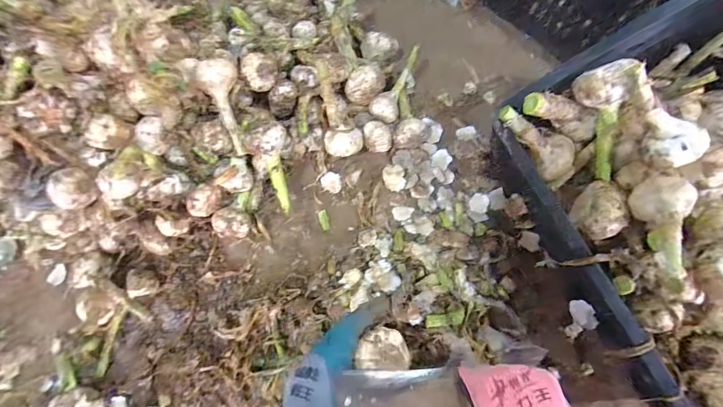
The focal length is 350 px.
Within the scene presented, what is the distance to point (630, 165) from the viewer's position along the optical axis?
1.249 feet

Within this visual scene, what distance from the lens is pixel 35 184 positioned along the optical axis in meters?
0.47

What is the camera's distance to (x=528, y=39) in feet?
2.10

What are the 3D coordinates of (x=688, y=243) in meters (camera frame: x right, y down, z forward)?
(0.333, 0.040, 0.355)

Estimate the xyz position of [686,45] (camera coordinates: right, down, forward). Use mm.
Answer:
(396, -193, 425)

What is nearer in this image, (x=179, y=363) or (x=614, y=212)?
(x=614, y=212)

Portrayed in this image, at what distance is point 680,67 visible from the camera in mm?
454

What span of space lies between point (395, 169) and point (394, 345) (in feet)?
1.09

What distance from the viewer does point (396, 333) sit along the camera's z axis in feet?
1.08

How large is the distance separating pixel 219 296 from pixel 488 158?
49.4cm

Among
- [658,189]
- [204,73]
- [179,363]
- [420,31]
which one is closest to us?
[658,189]

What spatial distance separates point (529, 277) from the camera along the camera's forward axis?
54.8cm

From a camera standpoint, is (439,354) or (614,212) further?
(439,354)

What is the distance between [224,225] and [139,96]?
20.4 cm

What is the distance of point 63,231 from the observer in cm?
48.6

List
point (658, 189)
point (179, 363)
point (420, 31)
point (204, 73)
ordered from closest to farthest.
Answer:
point (658, 189)
point (204, 73)
point (179, 363)
point (420, 31)

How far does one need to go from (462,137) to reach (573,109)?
23.1cm

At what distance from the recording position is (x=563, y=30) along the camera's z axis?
24.07 inches

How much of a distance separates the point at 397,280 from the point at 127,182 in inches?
15.53

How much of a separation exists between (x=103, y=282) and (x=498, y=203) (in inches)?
24.38

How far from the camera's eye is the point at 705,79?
377mm

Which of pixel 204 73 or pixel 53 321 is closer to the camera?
pixel 204 73

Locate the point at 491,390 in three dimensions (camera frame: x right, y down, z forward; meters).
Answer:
(0.110, 0.159, 0.296)
